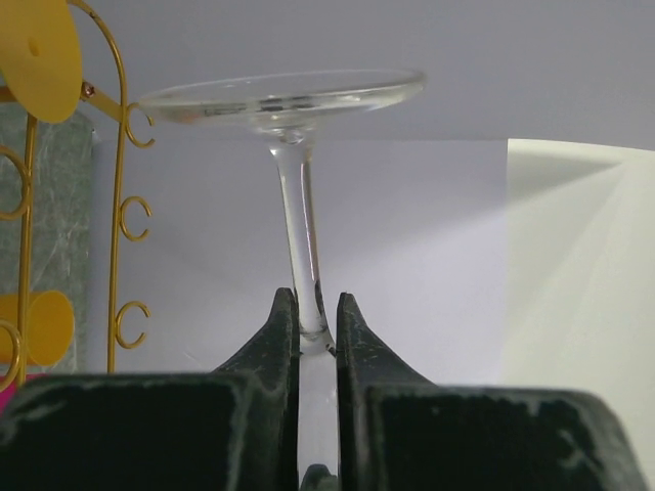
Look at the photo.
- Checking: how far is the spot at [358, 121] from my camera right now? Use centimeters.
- It's 79.9 centimeters away.
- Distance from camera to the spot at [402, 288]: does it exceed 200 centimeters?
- No.
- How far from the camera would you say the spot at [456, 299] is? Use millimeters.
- About 871 millimeters from the camera.
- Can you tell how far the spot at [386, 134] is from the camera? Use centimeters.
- Depth: 86.2 centimeters.
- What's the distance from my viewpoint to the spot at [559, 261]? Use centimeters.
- Approximately 90.7 centimeters.
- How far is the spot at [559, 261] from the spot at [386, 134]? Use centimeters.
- 48.9 centimeters or so.
